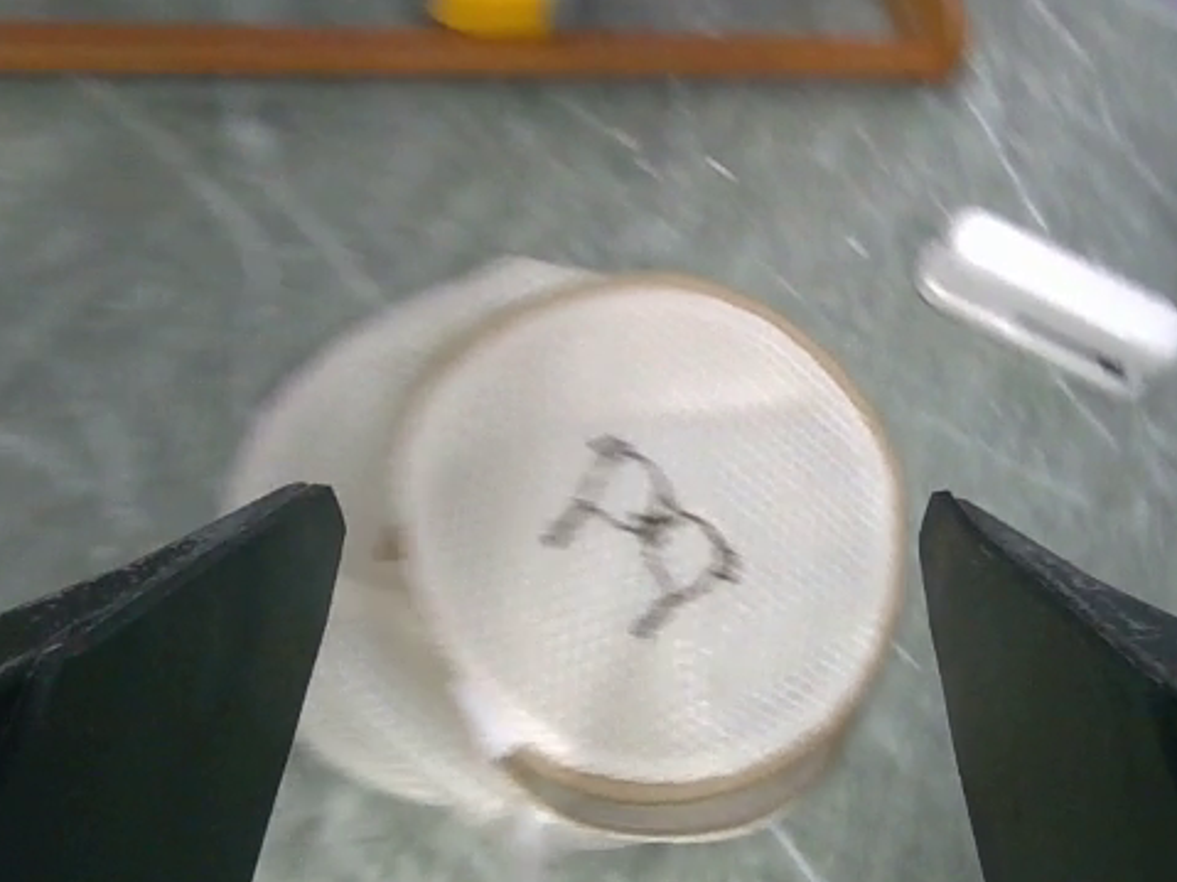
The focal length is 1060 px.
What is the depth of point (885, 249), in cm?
45.2
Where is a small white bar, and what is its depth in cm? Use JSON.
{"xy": [1057, 303], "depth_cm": 41.7}
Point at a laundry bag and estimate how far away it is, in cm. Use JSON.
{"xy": [652, 558], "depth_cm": 30.9}
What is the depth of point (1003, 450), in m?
0.421
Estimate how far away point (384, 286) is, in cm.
38.4
